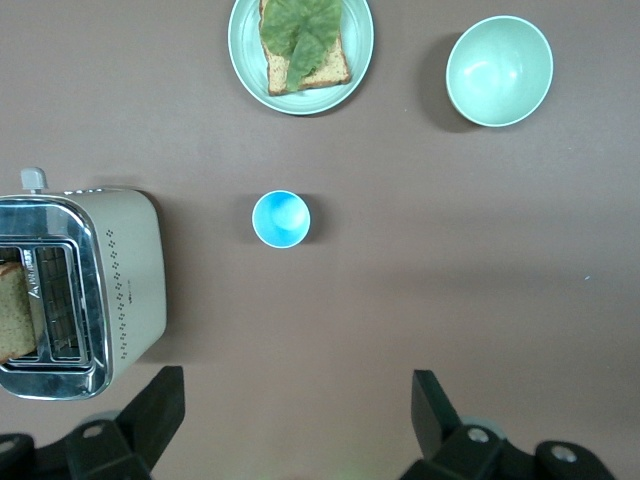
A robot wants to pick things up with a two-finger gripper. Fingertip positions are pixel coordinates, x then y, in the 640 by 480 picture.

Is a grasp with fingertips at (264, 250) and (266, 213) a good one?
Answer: No

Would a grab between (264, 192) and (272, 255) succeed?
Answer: Yes

